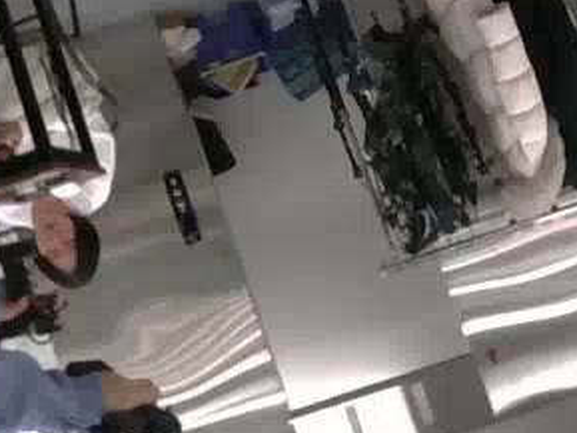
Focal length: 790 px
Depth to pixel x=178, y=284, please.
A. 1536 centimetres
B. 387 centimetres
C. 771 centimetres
B
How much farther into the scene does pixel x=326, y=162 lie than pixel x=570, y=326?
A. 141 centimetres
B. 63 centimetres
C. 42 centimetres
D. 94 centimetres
D
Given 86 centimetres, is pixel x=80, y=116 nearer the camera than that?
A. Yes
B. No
B
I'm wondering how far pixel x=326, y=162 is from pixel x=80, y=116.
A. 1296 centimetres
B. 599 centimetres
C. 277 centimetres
C
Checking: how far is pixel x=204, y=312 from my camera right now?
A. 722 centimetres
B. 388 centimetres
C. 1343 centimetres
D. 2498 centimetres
B
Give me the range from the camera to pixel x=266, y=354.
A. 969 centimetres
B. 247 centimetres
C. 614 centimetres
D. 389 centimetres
D
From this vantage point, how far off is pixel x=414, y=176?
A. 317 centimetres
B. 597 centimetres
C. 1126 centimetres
A
